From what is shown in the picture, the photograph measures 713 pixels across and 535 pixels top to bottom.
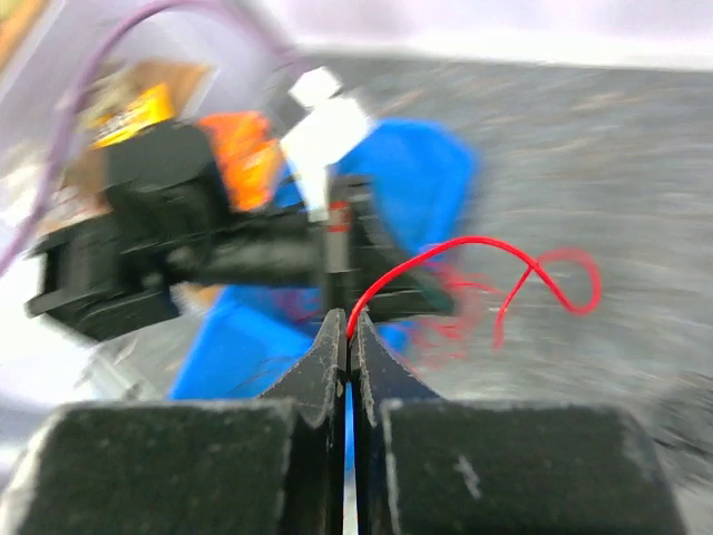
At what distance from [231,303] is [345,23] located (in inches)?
21.02

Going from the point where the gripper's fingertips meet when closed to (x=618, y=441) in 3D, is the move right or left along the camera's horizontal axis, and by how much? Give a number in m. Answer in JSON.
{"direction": "right", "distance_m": 0.022}

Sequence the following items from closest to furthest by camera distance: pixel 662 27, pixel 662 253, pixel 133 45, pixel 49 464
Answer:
pixel 49 464, pixel 662 253, pixel 662 27, pixel 133 45

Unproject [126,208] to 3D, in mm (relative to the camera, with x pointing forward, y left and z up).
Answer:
(244, 128, 33)

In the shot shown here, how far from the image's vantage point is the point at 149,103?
0.509m

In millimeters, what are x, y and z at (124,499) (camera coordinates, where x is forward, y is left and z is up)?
(30, 16, -16)

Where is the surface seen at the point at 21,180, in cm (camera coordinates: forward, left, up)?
(49.7, 38.4, 10.2)

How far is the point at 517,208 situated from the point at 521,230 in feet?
0.098

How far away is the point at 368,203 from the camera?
0.919ft

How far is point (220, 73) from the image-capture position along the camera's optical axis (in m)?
0.856

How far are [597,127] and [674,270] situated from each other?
0.654 feet

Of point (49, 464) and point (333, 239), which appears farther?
point (333, 239)

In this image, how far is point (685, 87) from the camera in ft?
1.635

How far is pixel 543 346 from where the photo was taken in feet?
1.562

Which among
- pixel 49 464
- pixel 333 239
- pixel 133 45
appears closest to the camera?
pixel 49 464

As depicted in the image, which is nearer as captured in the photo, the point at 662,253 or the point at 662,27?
the point at 662,253

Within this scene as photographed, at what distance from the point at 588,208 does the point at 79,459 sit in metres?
0.561

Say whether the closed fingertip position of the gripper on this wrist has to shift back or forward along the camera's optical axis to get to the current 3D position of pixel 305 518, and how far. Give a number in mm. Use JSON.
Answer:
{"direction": "back", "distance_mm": 100}

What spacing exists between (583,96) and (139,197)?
21.73 inches

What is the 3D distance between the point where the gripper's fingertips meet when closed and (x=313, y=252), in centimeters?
14.2

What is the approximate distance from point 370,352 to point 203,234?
0.635 ft

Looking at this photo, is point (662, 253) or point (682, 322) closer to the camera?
point (682, 322)

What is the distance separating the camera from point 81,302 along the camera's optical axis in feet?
0.883

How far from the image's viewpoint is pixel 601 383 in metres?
0.437

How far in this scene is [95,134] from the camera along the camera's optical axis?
1.768ft

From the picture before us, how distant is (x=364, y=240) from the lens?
290 millimetres

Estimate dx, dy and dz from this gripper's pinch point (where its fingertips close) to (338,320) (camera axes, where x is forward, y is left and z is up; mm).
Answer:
(-17, 3, 2)
